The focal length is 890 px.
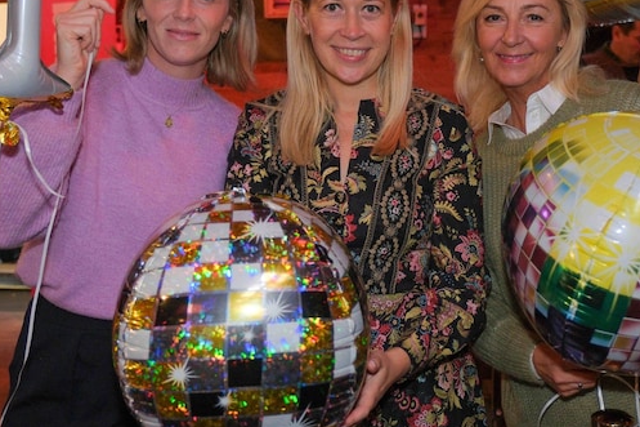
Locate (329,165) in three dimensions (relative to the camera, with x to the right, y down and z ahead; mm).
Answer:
(15, -78, 1448)

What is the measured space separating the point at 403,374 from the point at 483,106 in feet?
1.87

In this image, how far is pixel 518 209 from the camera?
0.99 m

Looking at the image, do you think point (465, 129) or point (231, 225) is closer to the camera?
point (231, 225)

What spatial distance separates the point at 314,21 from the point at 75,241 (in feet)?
1.83

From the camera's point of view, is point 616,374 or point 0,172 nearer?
point 616,374

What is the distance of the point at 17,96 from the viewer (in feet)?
3.65

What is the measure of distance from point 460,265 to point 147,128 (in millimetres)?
613

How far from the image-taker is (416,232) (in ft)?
4.68

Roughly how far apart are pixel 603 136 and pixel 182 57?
86 centimetres

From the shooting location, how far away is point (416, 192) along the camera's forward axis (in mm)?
1420

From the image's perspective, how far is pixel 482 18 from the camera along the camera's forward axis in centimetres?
152

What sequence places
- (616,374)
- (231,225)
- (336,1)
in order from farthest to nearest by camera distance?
(336,1) → (616,374) → (231,225)

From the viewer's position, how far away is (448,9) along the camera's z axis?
188 inches

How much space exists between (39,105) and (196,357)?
75 cm

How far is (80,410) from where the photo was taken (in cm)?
156

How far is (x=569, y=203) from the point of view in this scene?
0.91 m

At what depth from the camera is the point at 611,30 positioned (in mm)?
3159

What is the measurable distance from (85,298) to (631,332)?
0.95 meters

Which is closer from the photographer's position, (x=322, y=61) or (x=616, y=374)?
(x=616, y=374)

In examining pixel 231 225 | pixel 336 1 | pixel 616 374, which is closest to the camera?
pixel 231 225

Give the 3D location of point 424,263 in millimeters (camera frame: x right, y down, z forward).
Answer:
(167, 80, 1418)

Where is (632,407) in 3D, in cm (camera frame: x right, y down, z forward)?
(48, 30, 138)
